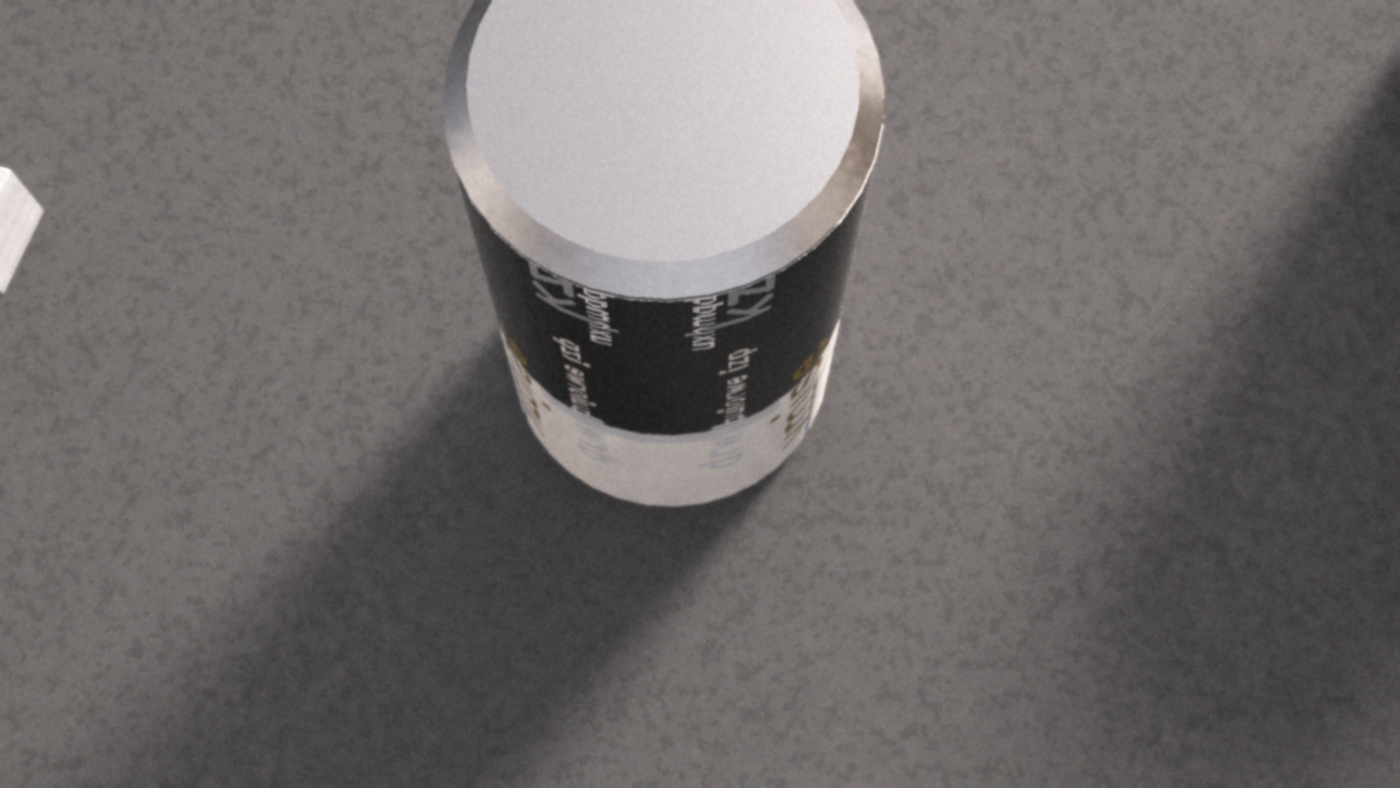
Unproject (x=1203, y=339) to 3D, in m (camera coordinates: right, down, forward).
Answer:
(0.108, -0.012, 0.379)

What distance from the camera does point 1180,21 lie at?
1.324 feet

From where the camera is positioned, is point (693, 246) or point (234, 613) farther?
point (234, 613)

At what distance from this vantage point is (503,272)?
273mm

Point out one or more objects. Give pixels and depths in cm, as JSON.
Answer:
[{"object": "can", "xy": [666, 222], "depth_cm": 25.3}]

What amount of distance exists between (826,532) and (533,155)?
0.135 meters

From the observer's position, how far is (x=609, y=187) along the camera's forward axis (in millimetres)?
255

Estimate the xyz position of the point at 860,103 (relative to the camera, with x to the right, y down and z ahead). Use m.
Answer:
(0.024, -0.043, 0.260)

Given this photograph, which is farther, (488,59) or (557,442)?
(557,442)

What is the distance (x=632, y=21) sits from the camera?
26.4 centimetres

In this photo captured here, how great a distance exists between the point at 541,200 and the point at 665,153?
1.9cm

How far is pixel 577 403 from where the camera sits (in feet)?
1.020

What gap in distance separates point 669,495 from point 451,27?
0.410ft

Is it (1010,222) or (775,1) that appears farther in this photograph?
(1010,222)

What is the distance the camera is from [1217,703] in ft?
1.160

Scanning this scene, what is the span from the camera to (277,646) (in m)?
0.356

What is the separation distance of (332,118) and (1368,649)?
24.7 centimetres

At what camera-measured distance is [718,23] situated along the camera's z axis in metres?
0.264
